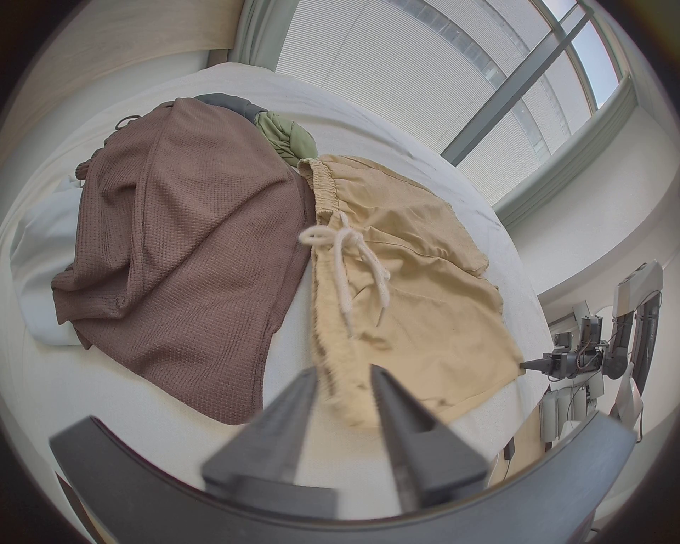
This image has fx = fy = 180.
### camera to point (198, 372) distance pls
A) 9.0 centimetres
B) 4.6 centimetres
A)

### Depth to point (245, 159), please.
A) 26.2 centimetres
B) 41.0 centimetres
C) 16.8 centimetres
C)

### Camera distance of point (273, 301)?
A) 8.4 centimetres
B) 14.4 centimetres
B)

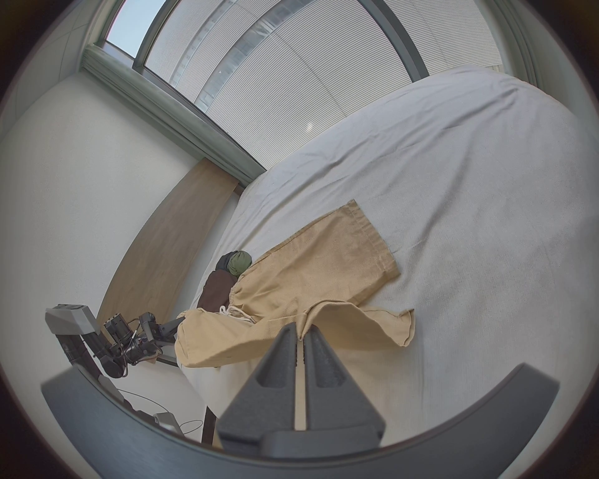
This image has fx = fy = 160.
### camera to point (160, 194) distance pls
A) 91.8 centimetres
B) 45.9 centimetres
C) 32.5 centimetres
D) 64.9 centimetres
A)

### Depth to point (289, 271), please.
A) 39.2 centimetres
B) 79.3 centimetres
A)

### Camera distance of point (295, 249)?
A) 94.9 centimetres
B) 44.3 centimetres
B)

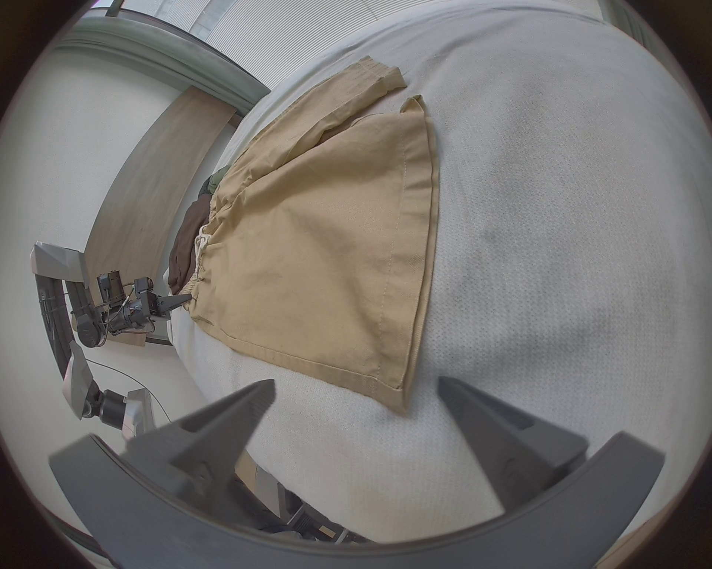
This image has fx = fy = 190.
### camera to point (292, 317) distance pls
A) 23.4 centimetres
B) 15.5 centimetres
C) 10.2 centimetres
B)

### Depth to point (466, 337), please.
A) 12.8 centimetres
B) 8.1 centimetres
B)

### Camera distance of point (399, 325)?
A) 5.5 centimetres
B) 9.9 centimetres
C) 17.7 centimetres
B)

